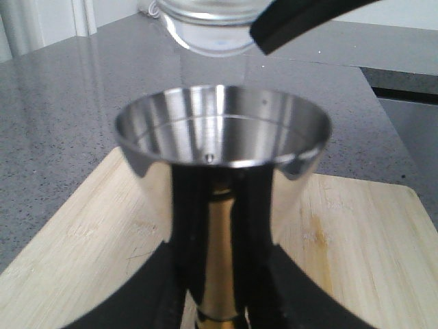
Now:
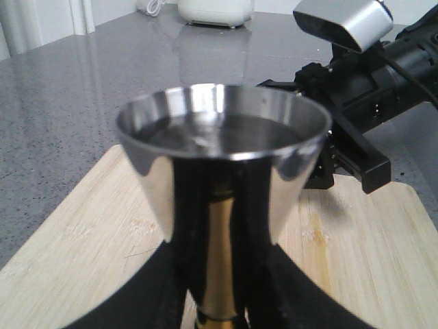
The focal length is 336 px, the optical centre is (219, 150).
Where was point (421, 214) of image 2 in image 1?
[422, 217]
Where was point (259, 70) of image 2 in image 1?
[260, 72]
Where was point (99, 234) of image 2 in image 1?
[101, 235]
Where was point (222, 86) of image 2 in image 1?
moved
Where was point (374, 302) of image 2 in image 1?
[375, 304]
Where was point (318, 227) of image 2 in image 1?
[319, 229]
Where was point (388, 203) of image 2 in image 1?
[389, 206]
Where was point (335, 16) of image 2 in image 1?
moved
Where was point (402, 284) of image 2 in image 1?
[403, 286]
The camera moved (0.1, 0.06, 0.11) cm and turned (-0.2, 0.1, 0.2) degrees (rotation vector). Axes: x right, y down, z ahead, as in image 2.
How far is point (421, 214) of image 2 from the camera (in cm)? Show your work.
In image 1: (422, 217)
Lens distortion: small
With the camera's turn undone = (422, 217) rotated by (0.2, -0.1, -0.2) degrees = (421, 215)
Shift in y = 215 - 214 = 1 px, too small to triangulate
Depth ~ 26.7 cm
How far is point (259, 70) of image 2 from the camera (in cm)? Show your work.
In image 1: (260, 72)
Lens distortion: small
With the camera's turn undone = (260, 72) rotated by (0.2, -0.1, -0.2) degrees = (259, 71)
Shift in y = 71 - 70 = 1 px, too small to triangulate
Depth ~ 63.1 cm
